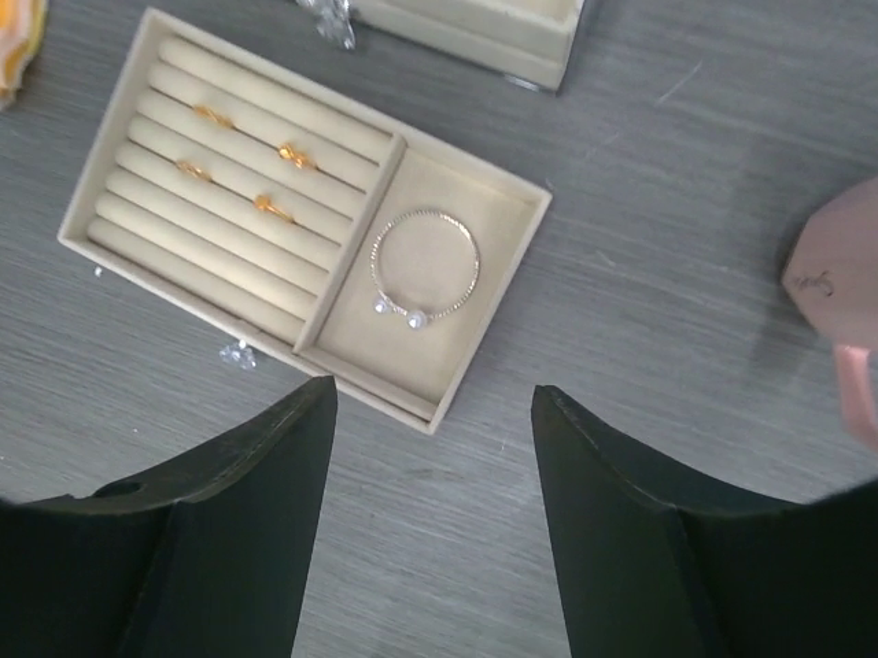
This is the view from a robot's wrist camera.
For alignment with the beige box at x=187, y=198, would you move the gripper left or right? left
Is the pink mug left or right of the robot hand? right
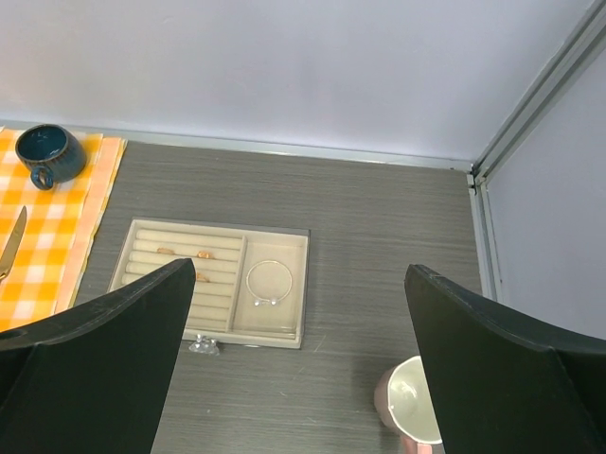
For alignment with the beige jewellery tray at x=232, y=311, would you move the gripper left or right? left
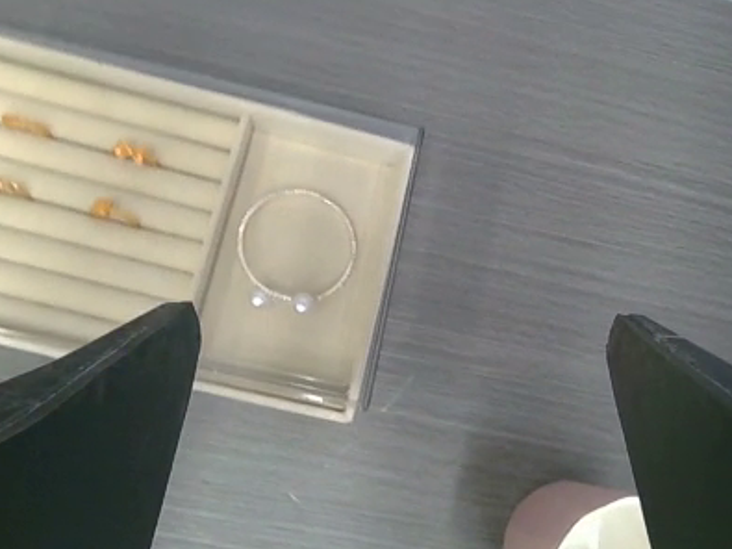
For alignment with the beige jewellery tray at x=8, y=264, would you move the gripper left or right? left
